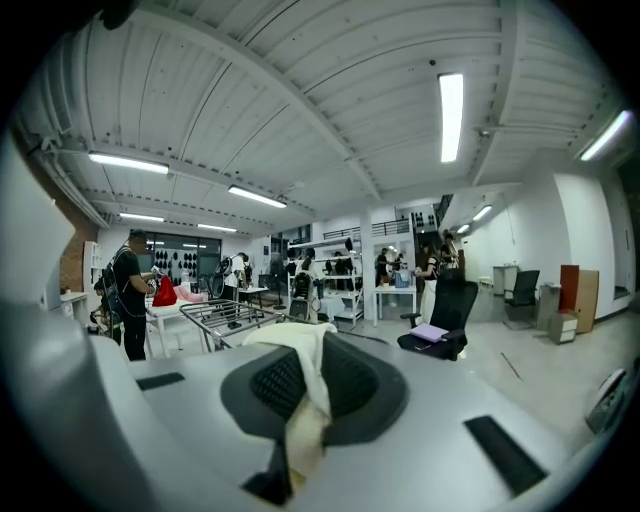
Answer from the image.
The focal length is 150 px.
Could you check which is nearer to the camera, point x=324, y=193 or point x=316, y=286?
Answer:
point x=316, y=286
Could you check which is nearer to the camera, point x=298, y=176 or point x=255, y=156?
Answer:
point x=255, y=156
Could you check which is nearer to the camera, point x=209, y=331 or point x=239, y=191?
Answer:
point x=209, y=331
